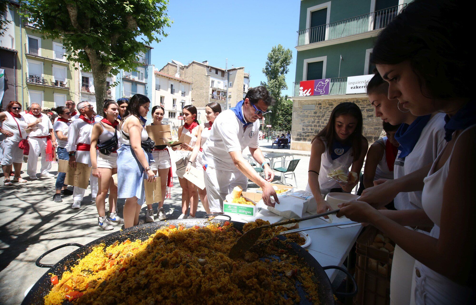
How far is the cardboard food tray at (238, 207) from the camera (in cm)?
214.8
